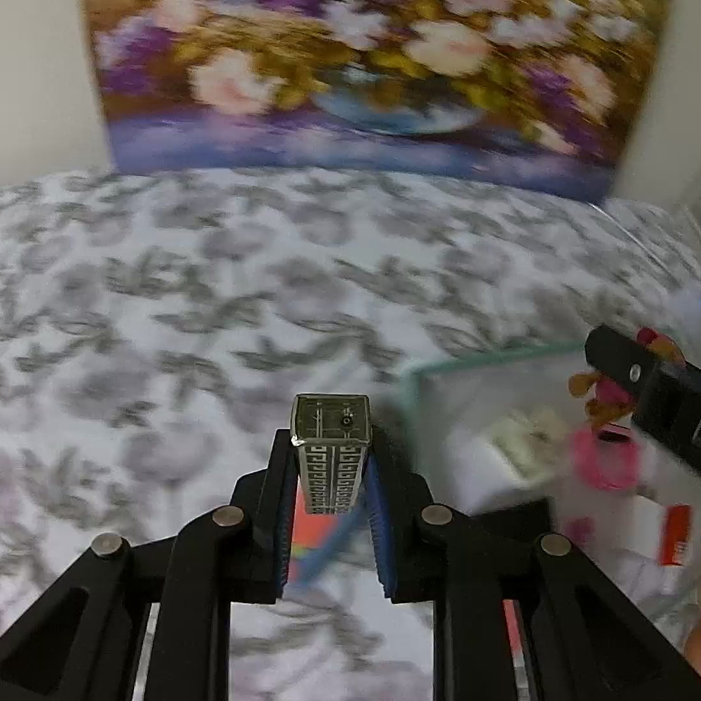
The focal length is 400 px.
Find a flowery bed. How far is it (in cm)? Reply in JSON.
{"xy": [69, 348], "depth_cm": 27.7}
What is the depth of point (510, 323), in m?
0.300
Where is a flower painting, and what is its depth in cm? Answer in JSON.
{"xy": [359, 26], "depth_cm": 26.9}
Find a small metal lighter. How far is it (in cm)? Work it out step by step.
Location: (332, 451)
Edges: (297, 455), (368, 455)
Size in pixels = 368 - 297 = 71 px
Physical size ≈ 1.9 cm
Depth = focal length · physical size / size in pixels = 400 · 1.9 / 71 = 10.7 cm
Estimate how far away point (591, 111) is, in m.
0.301
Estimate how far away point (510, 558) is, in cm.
6.4
